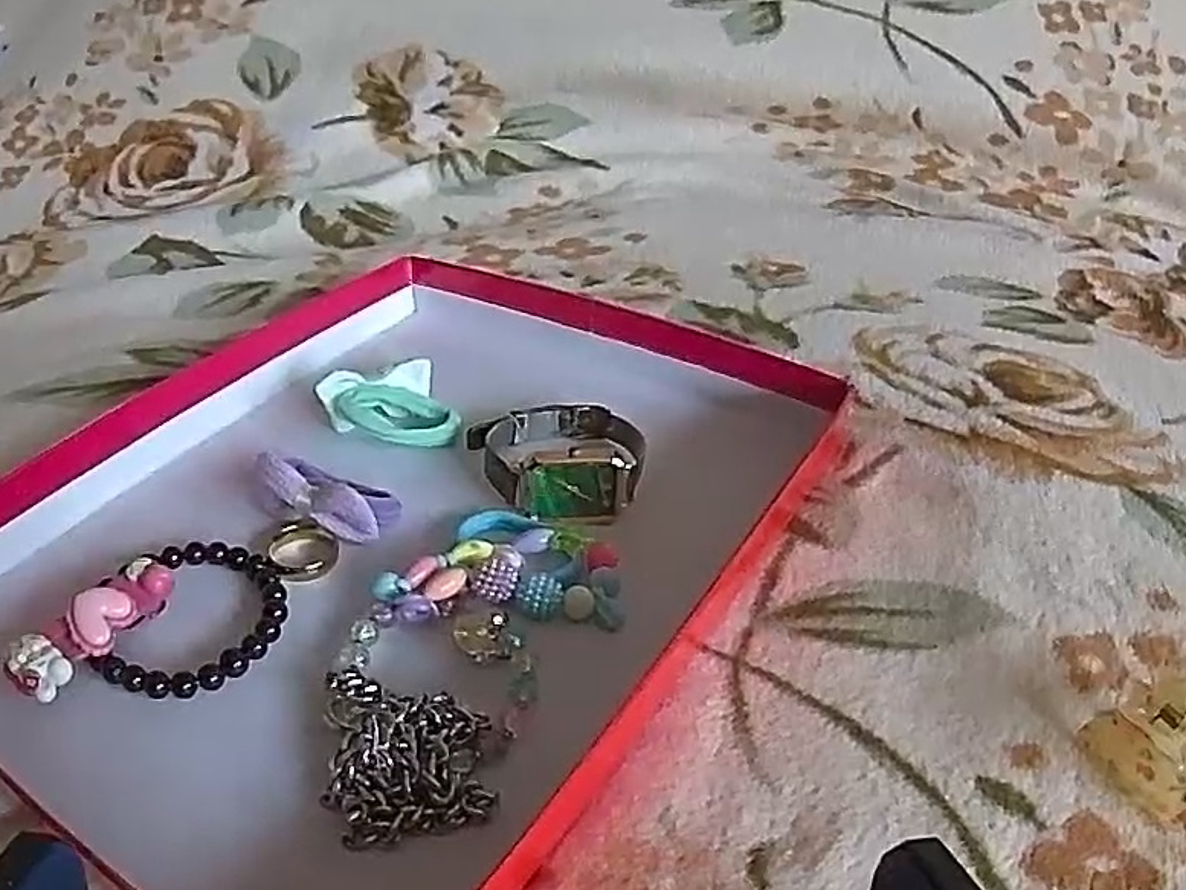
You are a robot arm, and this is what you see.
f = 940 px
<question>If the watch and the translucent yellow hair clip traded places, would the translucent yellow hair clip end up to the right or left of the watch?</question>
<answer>left</answer>
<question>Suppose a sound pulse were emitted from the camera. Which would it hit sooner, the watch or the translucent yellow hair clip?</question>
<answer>the translucent yellow hair clip</answer>
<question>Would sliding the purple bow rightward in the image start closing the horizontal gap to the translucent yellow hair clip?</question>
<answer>yes</answer>
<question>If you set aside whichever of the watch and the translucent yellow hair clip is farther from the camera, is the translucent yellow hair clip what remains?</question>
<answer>yes</answer>
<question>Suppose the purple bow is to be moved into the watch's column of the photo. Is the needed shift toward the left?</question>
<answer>no</answer>
